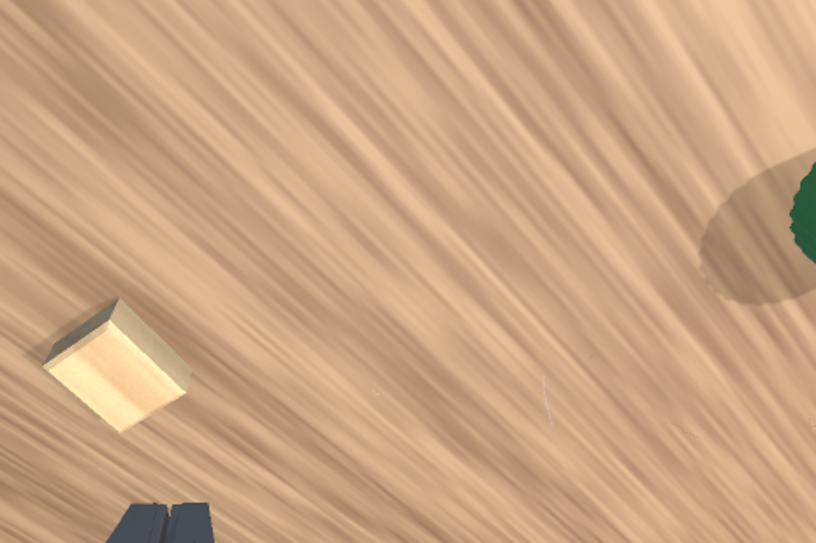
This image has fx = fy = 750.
Tell me how much farther the gripper must advance to line up with the block. Measure in inches. Number only.
=> 2.6
what is distance of pixel (711, 492) to the camera
Measure in inches. Number only.
=> 8.0
How far do the fingertips need to slide left or right to match up with the block in inches? Number only. Count left as positive.
=> 1.0
How big is the sideways gap from the hand to pixel (319, 53), and which way in inches? Number only. Positive means left.
=> -0.8
How far must you still advance to be level with pixel (231, 125) in inches? Number only.
=> 3.0
Is pixel (319, 53) beyond where the jaws end up after a 2 inches advance along their pointing direction? (yes/no)
=> Yes
how far sideways is pixel (231, 125) from the tool tip
Measure in inches. Number only. Count left as positive.
=> -0.1
